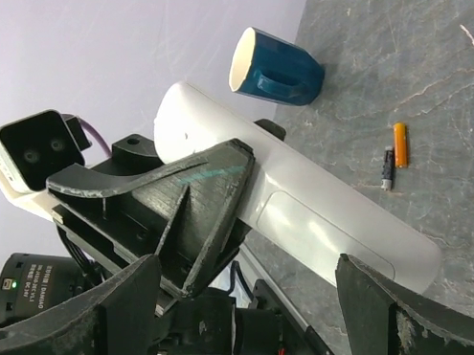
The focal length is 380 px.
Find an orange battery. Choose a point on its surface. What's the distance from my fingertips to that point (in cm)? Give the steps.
Where the fingertips would meet: at (246, 263), depth ≈ 14.9 cm
Orange battery: at (401, 155), depth ≈ 34.4 cm
Ahead = object depth - fingertip depth = 34.4 - 14.9 = 19.5 cm
Right of the fingertips ≈ 14.0 cm
Down from the fingertips ≈ -7.6 cm
Distance = sqrt(ahead^2 + right^2 + down^2) = sqrt(19.5^2 + 14.0^2 + (-7.6)^2) = 25.2 cm
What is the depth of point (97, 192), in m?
0.186
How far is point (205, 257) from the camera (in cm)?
17.3
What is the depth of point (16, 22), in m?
0.542
